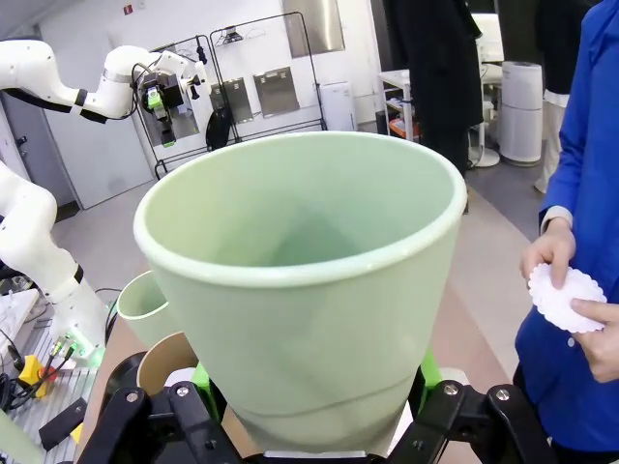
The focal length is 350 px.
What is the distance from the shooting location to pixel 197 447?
74 millimetres

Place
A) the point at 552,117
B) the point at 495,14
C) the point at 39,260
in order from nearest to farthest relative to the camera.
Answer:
the point at 39,260, the point at 552,117, the point at 495,14

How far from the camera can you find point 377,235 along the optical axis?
12.5 centimetres

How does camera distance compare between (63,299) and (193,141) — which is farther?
(193,141)

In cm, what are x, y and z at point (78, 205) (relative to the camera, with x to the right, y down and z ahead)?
(-296.9, -48.0, 376.1)

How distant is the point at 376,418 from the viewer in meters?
0.095

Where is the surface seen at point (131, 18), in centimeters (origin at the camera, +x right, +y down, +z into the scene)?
(-197.3, -244.6, 289.8)

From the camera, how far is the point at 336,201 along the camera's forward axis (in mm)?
131

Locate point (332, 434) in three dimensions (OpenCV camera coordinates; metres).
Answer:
(0.006, 0.057, 0.094)

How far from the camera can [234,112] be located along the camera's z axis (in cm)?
366.1

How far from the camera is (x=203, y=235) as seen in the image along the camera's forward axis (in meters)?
0.114

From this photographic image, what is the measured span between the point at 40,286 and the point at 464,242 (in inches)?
78.43

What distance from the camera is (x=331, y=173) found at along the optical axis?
0.127 m

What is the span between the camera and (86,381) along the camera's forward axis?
2.120 feet

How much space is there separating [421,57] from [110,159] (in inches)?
137.43

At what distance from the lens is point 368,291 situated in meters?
0.061

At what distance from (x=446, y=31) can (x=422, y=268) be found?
6.442 ft

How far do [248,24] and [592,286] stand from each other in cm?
382.6

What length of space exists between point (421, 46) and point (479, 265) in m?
1.238

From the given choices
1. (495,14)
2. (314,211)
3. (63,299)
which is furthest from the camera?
(495,14)

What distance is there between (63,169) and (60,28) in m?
1.753

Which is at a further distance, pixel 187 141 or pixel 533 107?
pixel 187 141

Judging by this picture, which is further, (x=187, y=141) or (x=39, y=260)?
(x=187, y=141)
